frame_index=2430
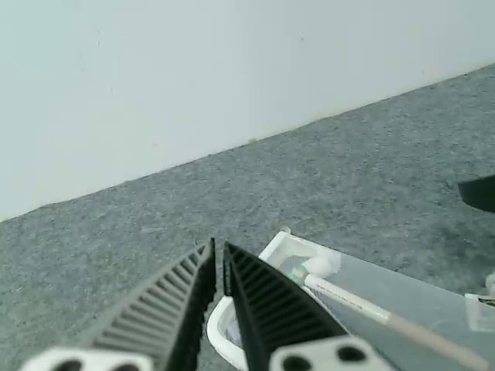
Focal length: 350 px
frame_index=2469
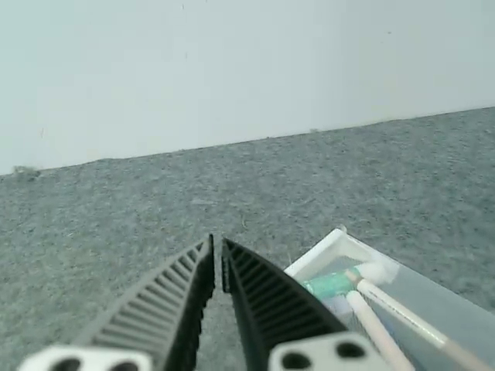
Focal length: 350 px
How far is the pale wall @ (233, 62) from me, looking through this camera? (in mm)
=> The depth is 464 millimeters.
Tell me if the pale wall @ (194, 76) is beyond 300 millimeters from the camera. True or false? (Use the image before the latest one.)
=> True.
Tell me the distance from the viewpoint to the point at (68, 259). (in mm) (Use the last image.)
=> Close to 368 millimeters.
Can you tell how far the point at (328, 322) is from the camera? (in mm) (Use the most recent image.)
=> Depth: 83 millimeters.
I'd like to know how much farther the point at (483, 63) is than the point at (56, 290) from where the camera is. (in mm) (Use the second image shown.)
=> Around 165 millimeters deeper.
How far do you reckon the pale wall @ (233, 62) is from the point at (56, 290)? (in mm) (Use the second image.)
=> Somewhere around 337 millimeters.
